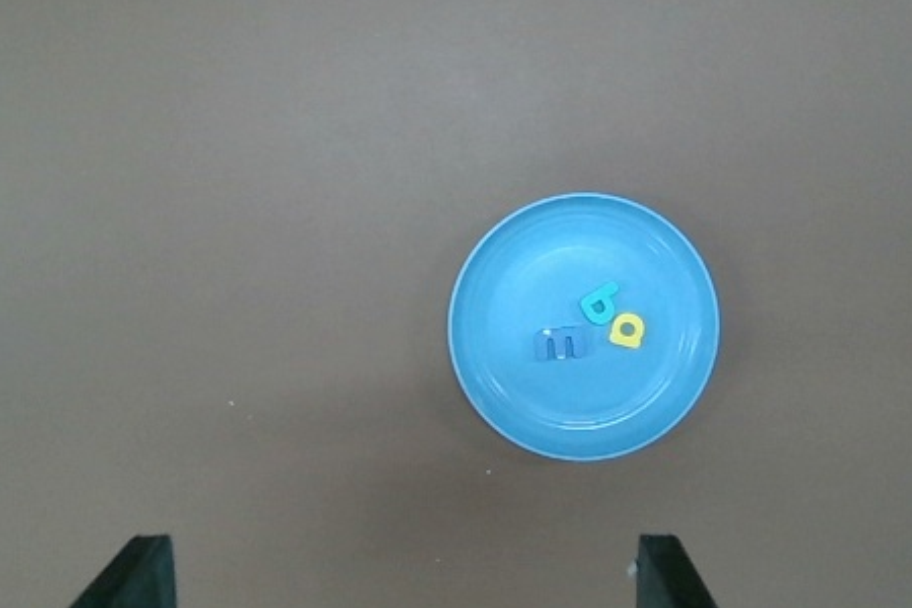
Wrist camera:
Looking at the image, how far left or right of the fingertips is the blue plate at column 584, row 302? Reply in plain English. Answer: In the left-right direction, the blue plate at column 584, row 302 is displaced from the claw by 0.104 m to the right.
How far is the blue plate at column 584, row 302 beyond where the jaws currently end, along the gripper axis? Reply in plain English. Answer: Looking down the gripper's axis, the fingertips are behind the blue plate at column 584, row 302 by 0.423 m.
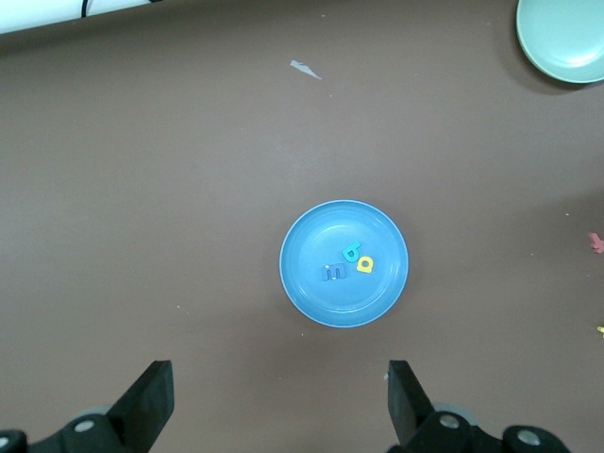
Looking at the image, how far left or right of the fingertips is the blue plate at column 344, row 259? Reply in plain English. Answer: In the left-right direction, the blue plate at column 344, row 259 is displaced from the claw by 0.072 m to the right.
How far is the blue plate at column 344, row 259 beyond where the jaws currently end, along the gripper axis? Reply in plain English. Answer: Looking down the gripper's axis, the fingertips are behind the blue plate at column 344, row 259 by 0.412 m.
